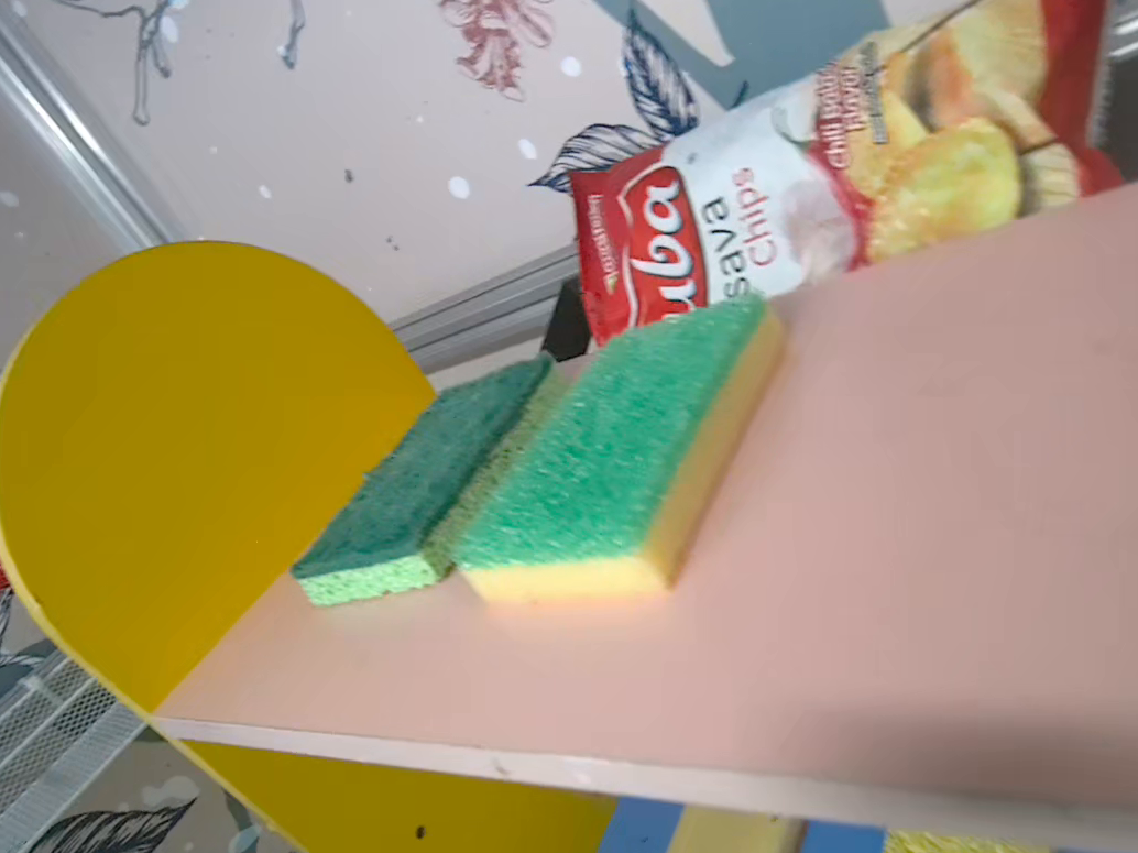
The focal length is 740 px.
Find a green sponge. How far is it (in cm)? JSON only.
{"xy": [386, 545], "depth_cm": 25.0}
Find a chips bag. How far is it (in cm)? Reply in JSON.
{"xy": [929, 142], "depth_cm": 29.2}
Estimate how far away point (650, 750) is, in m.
0.154
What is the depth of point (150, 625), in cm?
29.1
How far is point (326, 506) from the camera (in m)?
0.358
